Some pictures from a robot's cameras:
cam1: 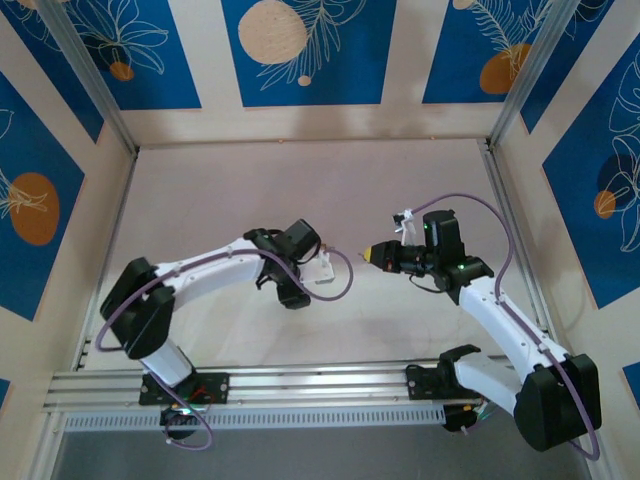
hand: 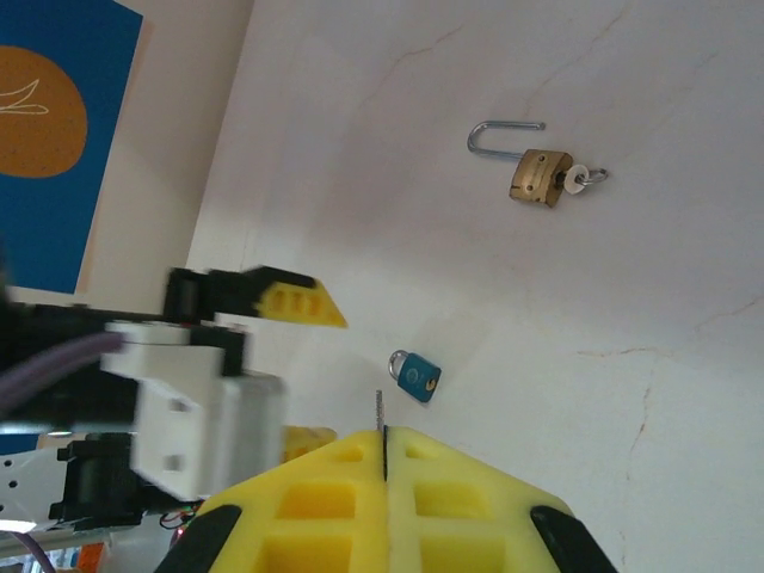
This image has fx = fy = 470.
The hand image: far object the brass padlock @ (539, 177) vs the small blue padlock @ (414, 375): small blue padlock
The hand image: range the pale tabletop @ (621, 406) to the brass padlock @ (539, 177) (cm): 12.4
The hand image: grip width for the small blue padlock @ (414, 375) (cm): 2.5
